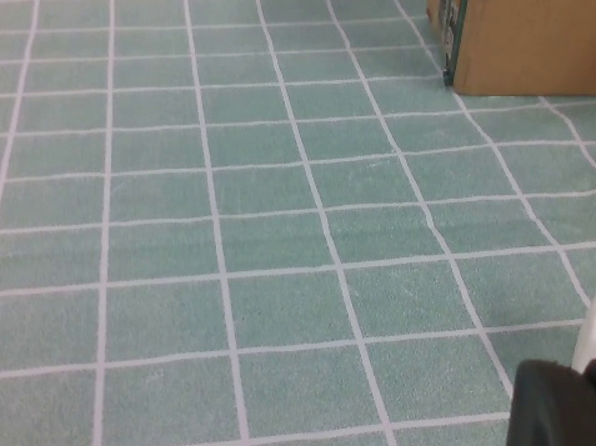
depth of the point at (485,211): 0.357 metres.
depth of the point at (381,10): 0.532 metres.
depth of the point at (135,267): 0.319 metres.
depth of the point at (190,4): 0.532 metres.
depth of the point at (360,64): 0.470 metres.
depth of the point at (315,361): 0.281 metres.
